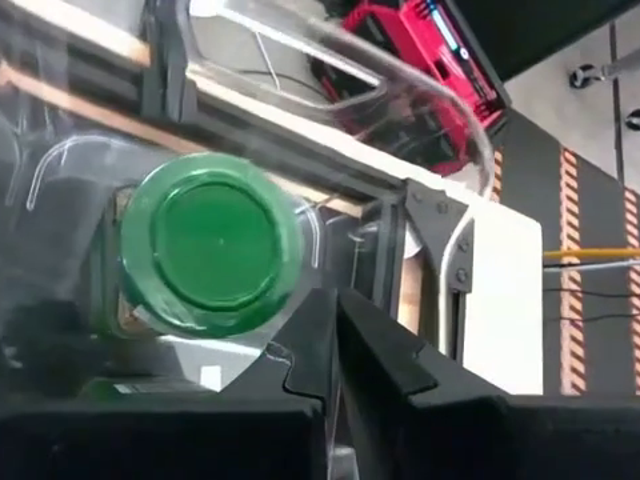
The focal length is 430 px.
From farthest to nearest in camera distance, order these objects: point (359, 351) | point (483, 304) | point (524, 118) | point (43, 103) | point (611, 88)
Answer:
point (611, 88), point (524, 118), point (483, 304), point (43, 103), point (359, 351)

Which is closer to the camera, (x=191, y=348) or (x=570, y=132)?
(x=191, y=348)

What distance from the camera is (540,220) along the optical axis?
5.966 feet

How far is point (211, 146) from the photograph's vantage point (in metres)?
0.225

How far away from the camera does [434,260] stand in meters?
0.275

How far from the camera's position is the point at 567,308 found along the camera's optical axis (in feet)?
6.080

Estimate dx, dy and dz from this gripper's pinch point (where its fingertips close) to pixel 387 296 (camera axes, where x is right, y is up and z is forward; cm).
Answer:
(3.3, -1.5, 14.3)

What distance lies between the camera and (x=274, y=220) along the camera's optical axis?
0.111m

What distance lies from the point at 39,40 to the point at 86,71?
0.069ft

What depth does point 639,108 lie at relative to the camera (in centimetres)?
250.4

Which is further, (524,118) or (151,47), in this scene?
(524,118)

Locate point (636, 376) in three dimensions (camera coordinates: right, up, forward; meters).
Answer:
(1.444, -0.625, 2.029)

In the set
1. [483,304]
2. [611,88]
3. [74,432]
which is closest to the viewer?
[74,432]

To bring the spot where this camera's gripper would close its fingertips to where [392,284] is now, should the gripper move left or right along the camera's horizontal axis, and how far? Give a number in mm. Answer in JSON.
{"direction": "right", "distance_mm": 36}

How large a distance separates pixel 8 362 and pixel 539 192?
1.994 m

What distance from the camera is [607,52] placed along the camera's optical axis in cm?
241.7

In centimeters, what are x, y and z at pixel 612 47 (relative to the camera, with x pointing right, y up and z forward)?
(161.4, 106.4, 243.4)

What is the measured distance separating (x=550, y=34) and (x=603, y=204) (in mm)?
1241

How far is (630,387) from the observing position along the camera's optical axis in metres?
1.985

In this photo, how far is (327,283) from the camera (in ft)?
0.820

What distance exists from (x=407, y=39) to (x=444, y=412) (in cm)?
115.4

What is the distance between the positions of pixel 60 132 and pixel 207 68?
0.240 feet

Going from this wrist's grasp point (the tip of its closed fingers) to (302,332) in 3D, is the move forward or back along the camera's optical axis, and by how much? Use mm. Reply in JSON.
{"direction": "back", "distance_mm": 30}

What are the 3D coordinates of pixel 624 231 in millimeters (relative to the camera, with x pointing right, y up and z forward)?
(1497, 43, 2181)

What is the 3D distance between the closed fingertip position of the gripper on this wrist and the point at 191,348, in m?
0.118

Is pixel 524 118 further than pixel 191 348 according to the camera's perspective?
Yes
